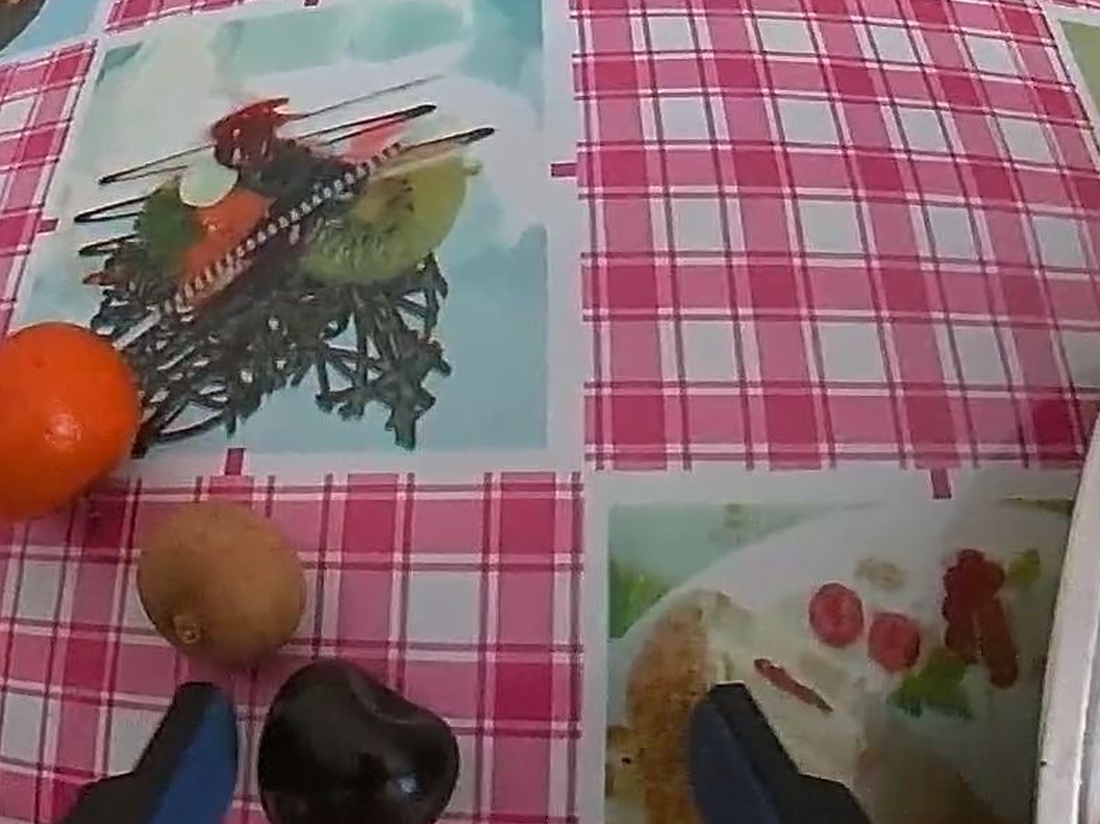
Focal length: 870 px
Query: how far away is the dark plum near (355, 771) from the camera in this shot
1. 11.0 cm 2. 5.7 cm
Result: 1
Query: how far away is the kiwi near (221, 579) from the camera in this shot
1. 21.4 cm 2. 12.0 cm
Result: 2
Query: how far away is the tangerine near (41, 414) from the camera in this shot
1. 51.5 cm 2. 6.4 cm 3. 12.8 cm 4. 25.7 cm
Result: 3
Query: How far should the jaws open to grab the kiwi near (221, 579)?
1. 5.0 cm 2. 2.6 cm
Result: 2
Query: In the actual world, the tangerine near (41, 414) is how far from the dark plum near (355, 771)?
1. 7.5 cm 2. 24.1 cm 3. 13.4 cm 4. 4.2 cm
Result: 1
